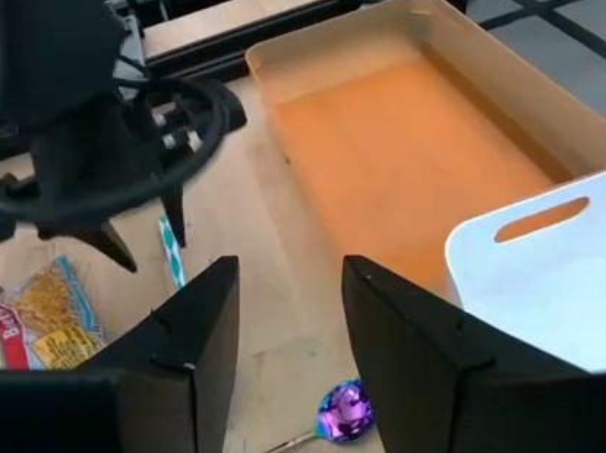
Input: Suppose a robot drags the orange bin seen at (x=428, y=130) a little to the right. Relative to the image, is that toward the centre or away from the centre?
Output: Away from the centre.
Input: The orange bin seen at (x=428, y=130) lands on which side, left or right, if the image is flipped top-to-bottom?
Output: Right.
